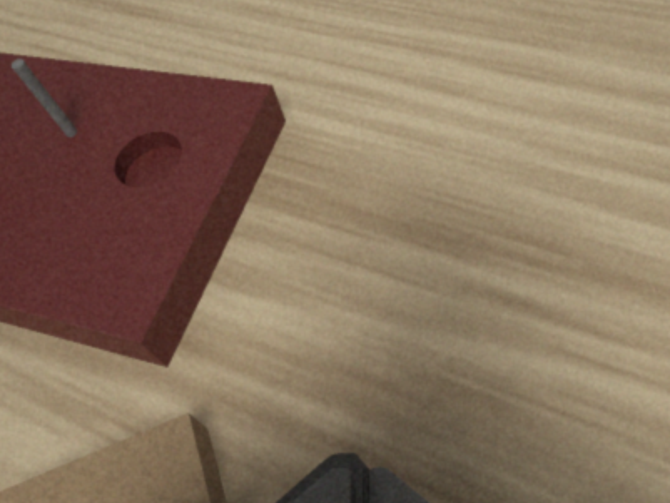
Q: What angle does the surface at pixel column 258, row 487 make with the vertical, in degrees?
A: 90
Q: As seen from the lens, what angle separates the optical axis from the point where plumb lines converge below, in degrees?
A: 35
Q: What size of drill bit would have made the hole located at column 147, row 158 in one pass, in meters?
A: 0.02
